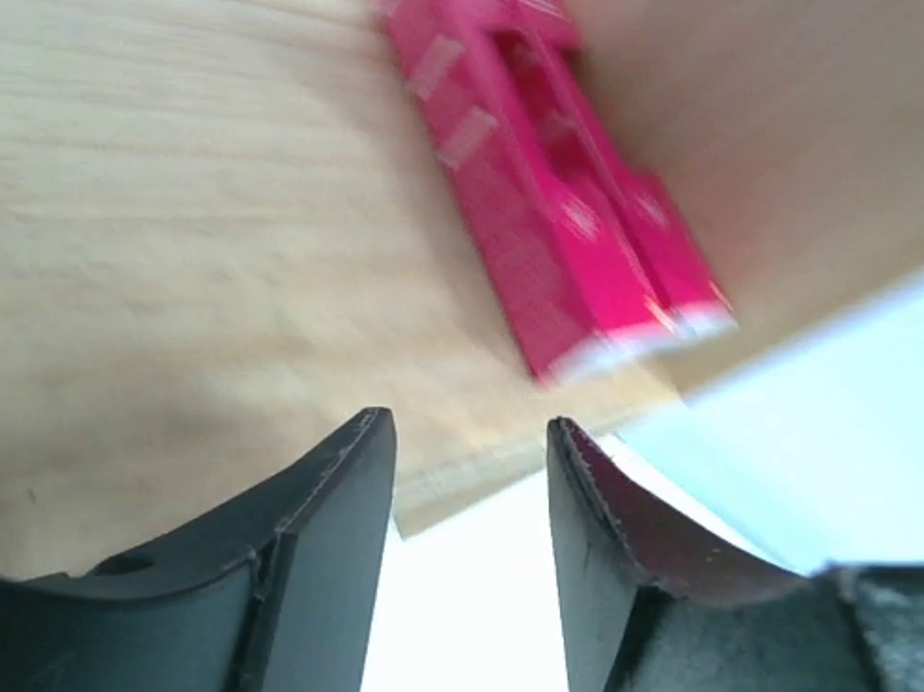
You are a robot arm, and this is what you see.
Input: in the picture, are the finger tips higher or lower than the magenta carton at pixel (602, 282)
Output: lower
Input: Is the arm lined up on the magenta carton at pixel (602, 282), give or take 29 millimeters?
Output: nope
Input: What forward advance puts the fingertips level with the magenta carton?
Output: roughly 77 millimeters
